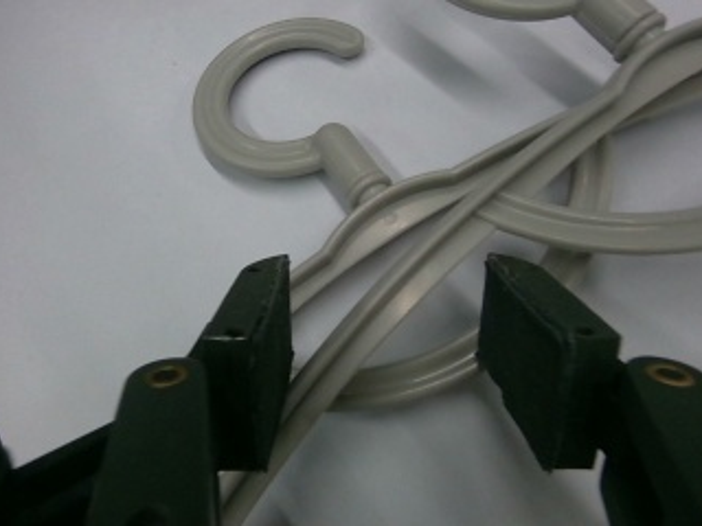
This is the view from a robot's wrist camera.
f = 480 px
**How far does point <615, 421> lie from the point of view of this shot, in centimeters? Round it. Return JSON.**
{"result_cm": 7}

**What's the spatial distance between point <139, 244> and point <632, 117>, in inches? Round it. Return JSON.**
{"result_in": 6}

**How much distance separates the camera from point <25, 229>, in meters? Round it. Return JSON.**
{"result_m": 0.15}

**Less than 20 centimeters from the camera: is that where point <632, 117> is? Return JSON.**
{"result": true}

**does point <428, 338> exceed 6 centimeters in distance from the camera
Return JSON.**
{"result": true}

